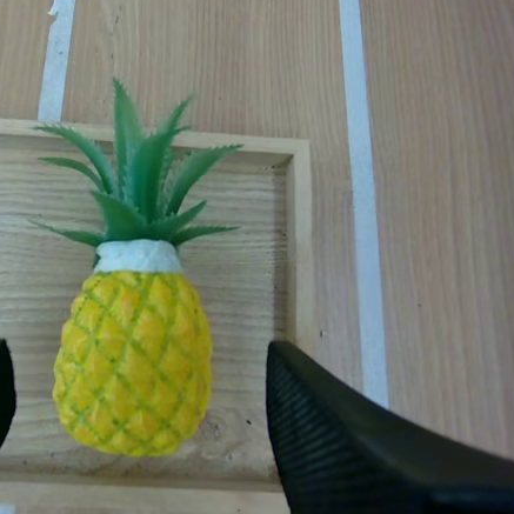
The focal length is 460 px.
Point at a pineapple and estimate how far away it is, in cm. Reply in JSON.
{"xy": [132, 391], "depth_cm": 14.4}
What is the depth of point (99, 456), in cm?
19.1
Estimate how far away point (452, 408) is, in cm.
21.0
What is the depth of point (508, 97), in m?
0.252
